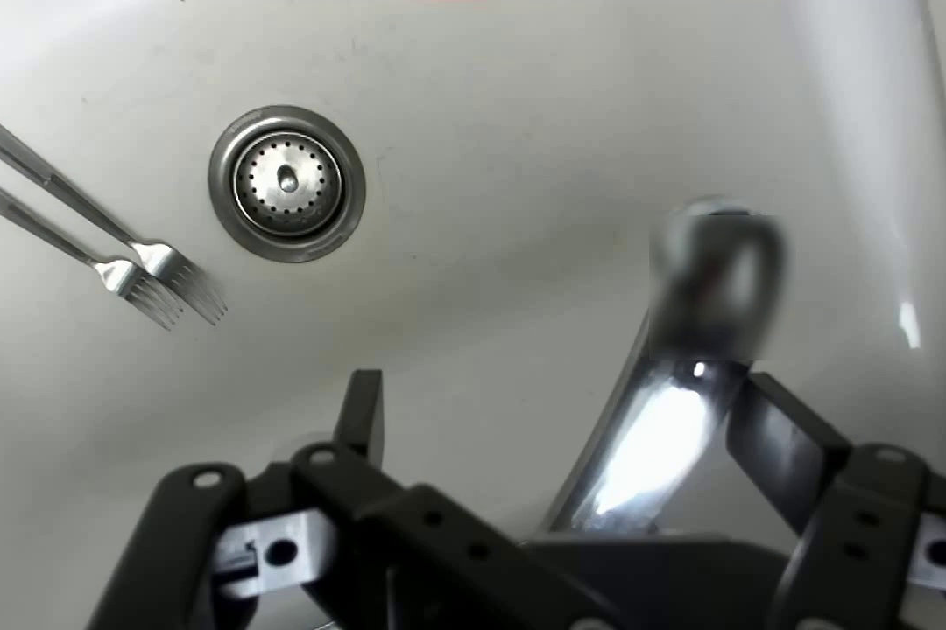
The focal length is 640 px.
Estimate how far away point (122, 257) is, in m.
0.471
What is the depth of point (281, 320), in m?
0.496
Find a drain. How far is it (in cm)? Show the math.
Position in the image: (285, 163)
Edge pixels: (287, 106), (287, 261)
Apparent span = 261 - 106 = 155 px
Physical span ≈ 11.2 cm
Depth = focal length · physical span / apparent span = 640 · 11.2 / 155 = 46.2 cm
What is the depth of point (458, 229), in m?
0.485
